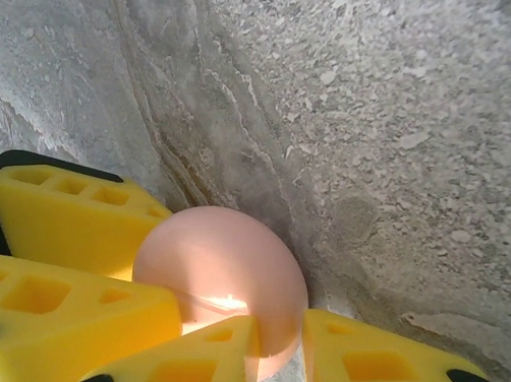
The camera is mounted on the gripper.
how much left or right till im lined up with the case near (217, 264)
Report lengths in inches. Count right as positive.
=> -0.6
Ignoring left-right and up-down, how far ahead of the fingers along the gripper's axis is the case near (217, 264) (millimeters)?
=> 6
